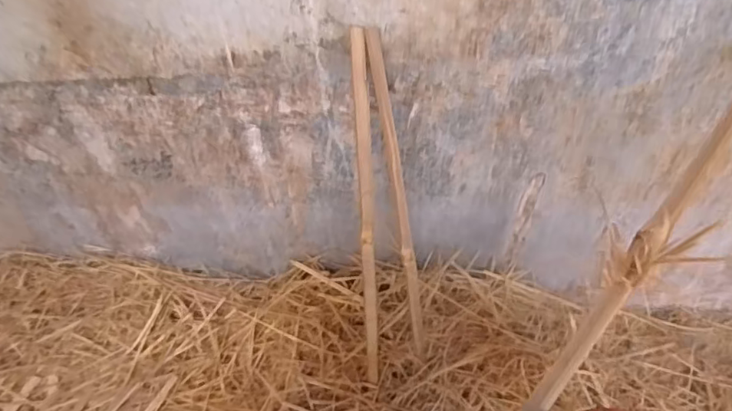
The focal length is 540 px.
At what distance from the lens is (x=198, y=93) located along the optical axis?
0.717 m

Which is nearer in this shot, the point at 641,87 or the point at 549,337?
the point at 641,87

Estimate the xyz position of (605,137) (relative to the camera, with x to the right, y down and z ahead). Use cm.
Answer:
(33.0, -9.3, 74.2)

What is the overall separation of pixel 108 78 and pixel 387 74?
367 millimetres

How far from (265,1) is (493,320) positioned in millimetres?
601

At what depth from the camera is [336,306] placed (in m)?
0.921

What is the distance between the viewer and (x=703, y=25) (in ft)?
2.009

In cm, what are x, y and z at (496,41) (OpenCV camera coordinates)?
(15.5, -19.5, 64.1)

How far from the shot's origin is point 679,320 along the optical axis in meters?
1.033

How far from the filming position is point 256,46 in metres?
0.664

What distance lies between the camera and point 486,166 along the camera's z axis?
79.4cm

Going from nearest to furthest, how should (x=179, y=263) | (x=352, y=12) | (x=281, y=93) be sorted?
(x=352, y=12) → (x=281, y=93) → (x=179, y=263)

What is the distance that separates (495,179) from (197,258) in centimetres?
56.1

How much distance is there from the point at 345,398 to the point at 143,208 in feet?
1.516

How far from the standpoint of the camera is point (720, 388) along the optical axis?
3.062 ft

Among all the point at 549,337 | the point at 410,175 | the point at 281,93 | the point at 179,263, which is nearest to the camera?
the point at 281,93

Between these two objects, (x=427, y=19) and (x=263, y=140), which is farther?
(x=263, y=140)

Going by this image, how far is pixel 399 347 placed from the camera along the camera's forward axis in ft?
2.920

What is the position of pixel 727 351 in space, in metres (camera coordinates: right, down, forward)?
(0.663, 0.268, 0.989)

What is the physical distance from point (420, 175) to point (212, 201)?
0.341 m

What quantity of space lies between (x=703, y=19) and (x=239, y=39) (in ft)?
1.759

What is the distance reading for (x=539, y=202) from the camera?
84.3 cm

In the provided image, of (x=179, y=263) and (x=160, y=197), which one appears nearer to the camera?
(x=160, y=197)
